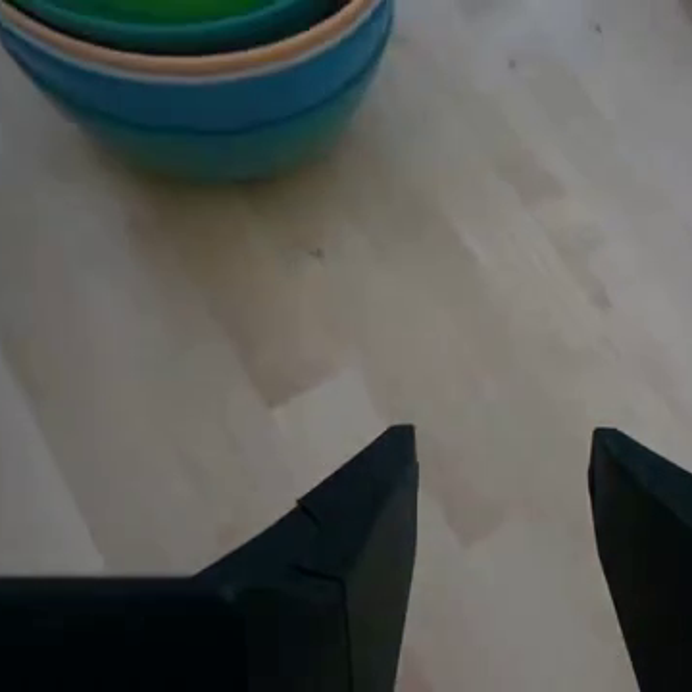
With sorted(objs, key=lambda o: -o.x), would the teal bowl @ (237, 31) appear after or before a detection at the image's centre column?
after
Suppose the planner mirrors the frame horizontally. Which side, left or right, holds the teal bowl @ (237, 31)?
right
